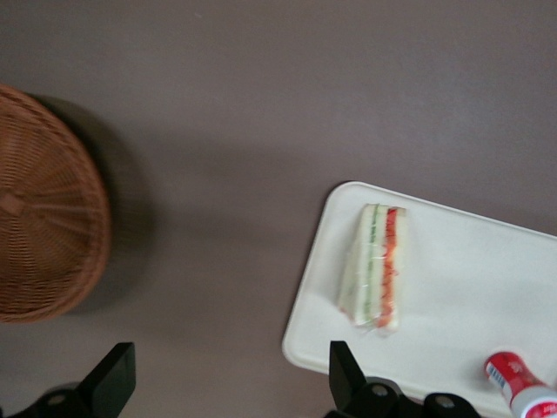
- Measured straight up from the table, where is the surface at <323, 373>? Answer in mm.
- Approx. 0 mm.
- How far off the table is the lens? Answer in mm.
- Approx. 405 mm.
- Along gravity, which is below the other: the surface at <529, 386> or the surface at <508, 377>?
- The surface at <508, 377>.
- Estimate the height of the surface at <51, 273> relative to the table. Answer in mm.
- Approx. 19 mm.
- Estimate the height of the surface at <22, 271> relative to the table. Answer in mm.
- Approx. 17 mm.
